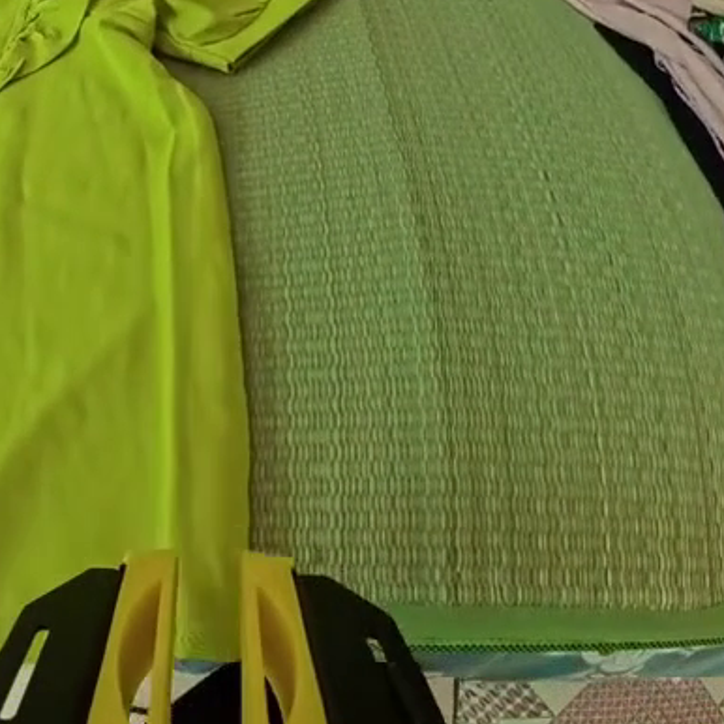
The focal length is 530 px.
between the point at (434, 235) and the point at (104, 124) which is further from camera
That would be the point at (104, 124).
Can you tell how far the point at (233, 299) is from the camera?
319 mm from the camera.
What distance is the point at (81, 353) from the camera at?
308 mm from the camera.
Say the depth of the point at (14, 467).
It's about 277 mm away.
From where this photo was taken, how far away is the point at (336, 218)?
Around 347 mm.
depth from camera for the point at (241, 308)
About 323 mm from the camera.
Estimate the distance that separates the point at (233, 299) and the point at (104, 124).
Close to 213 mm.
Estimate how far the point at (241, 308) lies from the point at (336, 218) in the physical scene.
Just about 85 mm.
